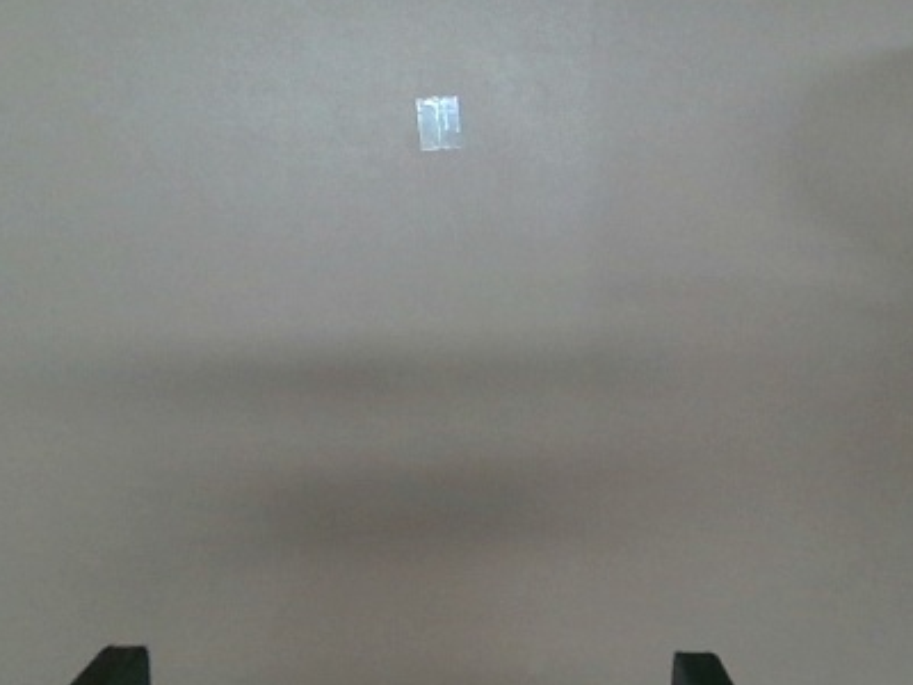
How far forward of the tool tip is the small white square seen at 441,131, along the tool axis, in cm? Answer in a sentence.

For the fingertips to be even with the small white square seen at 441,131, the arm must advance 36.3 cm.

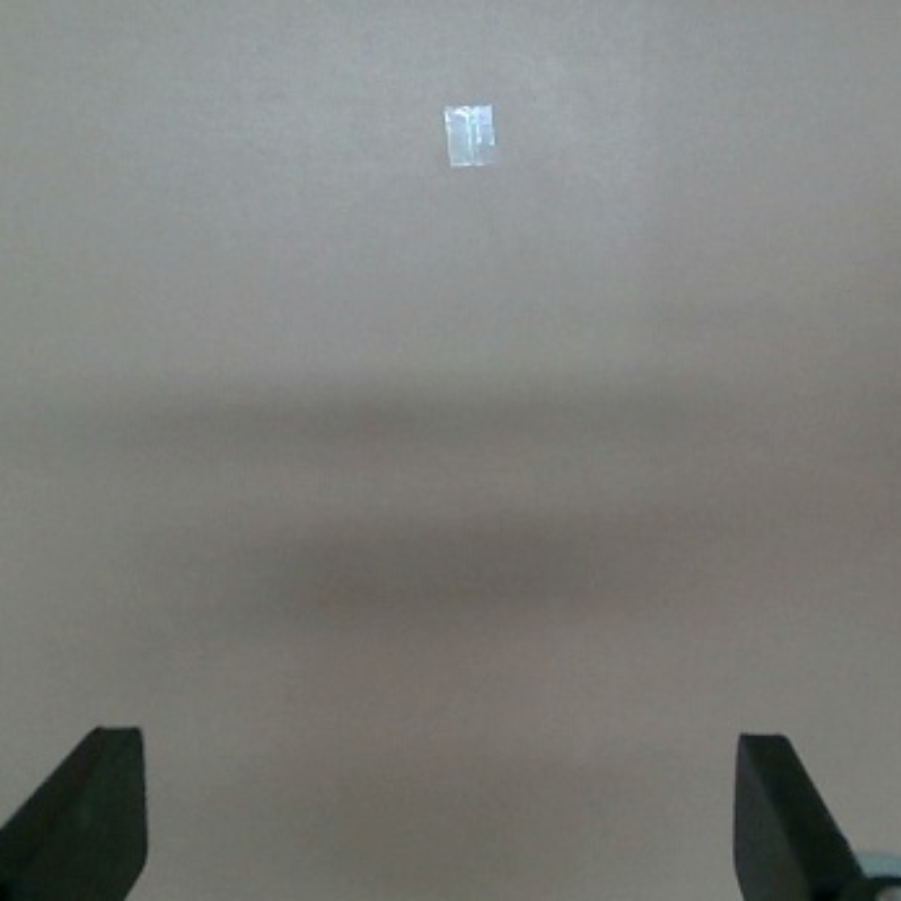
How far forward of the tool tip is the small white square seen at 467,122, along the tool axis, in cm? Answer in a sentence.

For the fingertips to be even with the small white square seen at 467,122, the arm must advance 36.0 cm.

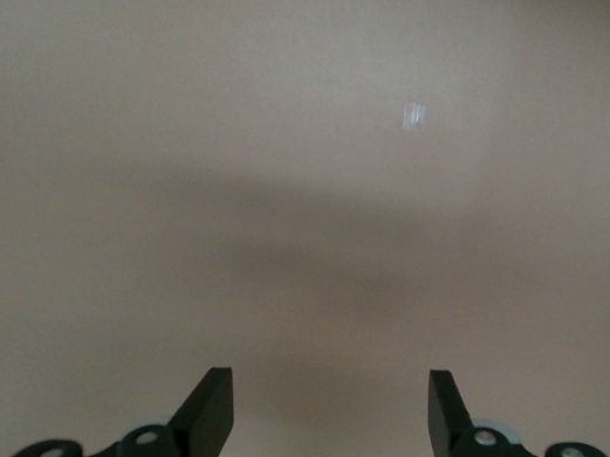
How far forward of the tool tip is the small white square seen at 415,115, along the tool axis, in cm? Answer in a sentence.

For the fingertips to be even with the small white square seen at 415,115, the arm must advance 37.9 cm.

